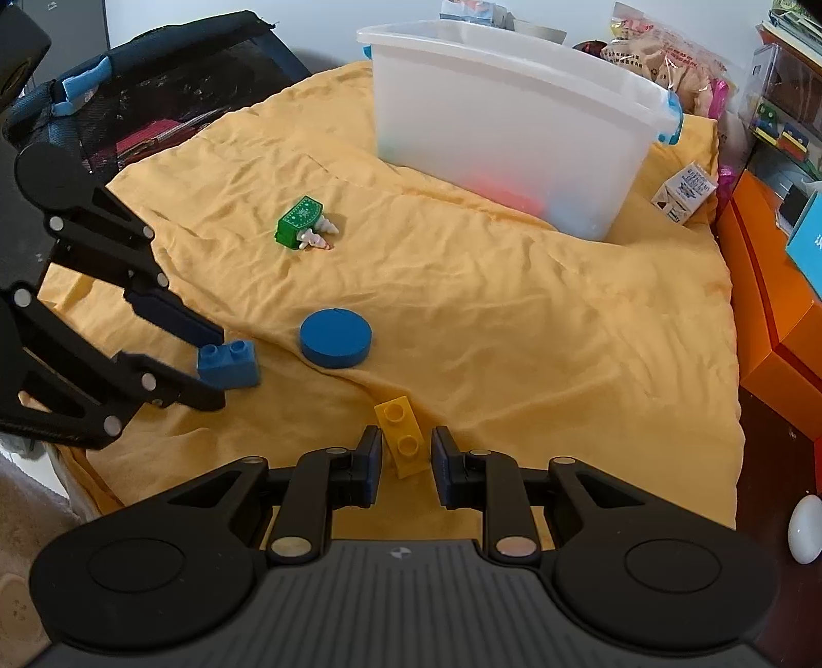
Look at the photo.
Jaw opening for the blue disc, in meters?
0.038

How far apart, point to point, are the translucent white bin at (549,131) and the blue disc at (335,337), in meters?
0.215

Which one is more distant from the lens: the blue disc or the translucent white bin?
translucent white bin

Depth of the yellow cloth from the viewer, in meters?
0.222

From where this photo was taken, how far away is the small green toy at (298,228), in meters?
0.248

